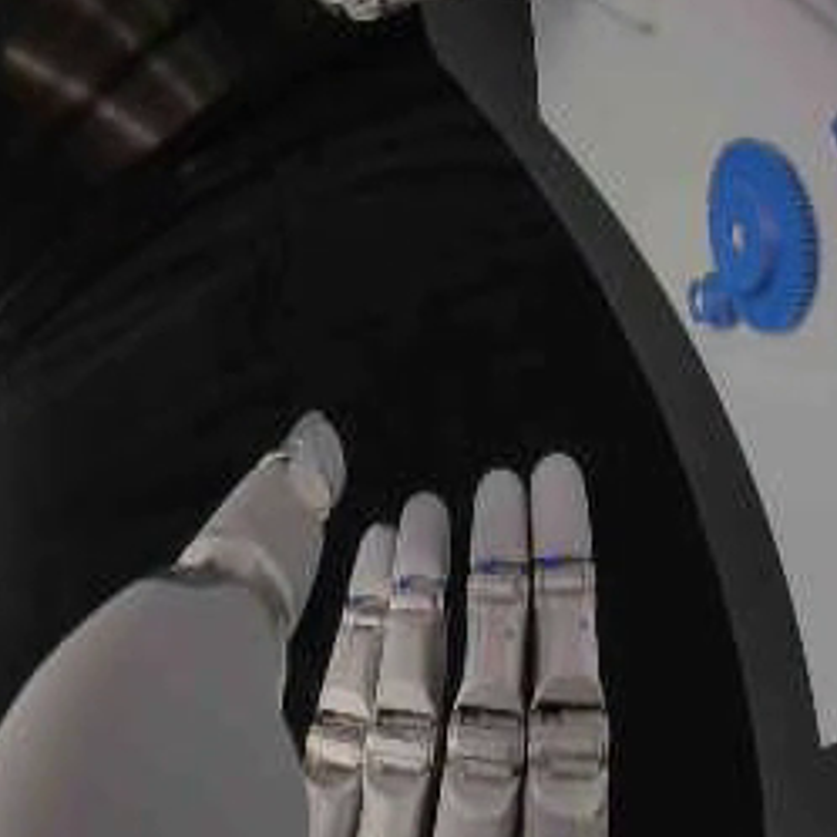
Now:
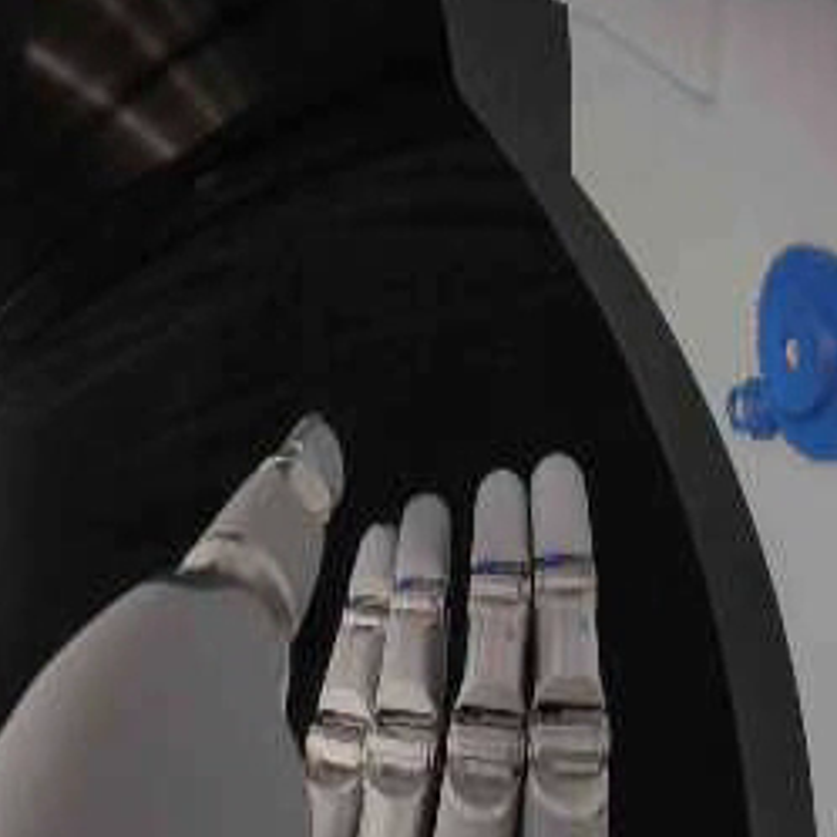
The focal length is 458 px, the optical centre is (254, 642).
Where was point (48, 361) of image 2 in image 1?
[43, 357]
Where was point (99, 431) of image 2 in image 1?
[97, 420]
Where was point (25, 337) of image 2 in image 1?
[18, 337]
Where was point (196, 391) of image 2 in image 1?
[191, 372]
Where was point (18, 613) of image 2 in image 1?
[26, 604]
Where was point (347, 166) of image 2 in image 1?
[328, 141]
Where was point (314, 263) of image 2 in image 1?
[300, 238]
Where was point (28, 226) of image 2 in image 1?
[16, 227]
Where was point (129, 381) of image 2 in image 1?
[124, 368]
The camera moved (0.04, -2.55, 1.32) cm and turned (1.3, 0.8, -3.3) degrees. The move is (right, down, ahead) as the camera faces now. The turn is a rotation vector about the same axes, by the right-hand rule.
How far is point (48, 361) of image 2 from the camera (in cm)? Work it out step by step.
Same point in image 1: (43, 357)
Lens distortion: too large to triangulate
Depth by eye ≈ 114.9 cm
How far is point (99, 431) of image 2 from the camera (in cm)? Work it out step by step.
Same point in image 1: (97, 420)
Lens distortion: too large to triangulate
Depth by eye ≈ 94.8 cm
